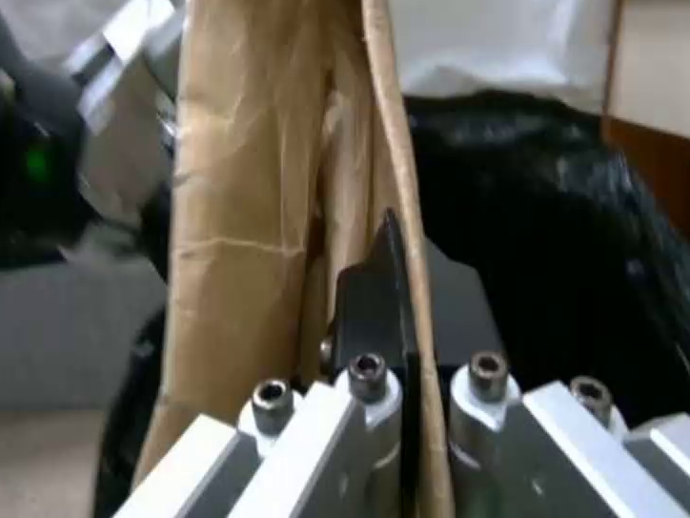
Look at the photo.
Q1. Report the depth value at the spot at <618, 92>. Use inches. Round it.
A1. 28 in.

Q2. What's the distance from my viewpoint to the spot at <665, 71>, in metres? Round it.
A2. 0.62 m.

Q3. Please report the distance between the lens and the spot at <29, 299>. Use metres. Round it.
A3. 0.61 m.

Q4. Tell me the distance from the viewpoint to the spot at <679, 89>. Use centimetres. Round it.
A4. 60 cm.

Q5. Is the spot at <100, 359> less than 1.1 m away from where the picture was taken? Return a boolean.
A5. True

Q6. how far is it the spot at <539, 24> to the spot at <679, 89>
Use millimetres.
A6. 195 mm.

